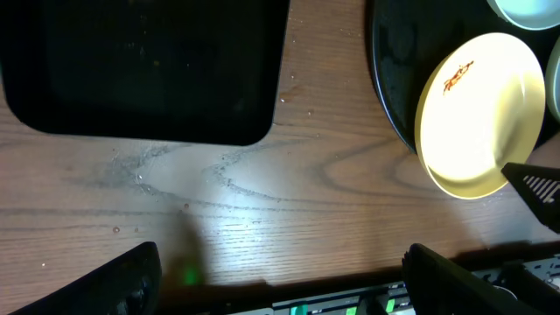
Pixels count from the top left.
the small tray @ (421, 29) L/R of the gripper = right
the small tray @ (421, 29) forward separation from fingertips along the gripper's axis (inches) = 9.9
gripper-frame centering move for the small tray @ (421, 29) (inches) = right 5.6, up 2.5
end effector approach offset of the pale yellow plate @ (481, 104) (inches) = 10.3
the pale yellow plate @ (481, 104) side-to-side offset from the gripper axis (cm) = right 23.9
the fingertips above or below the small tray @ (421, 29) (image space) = below
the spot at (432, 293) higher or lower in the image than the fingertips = lower
